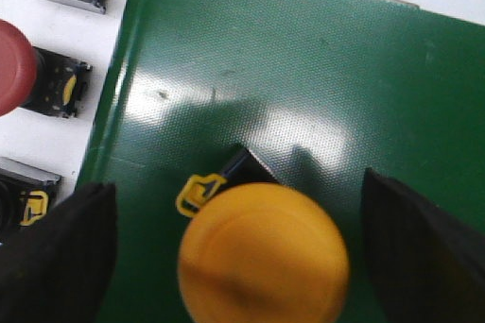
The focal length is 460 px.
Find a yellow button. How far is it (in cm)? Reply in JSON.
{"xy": [265, 266], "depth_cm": 11.3}
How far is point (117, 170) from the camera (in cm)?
17.5
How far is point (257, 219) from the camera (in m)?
0.114
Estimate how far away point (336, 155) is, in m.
0.176
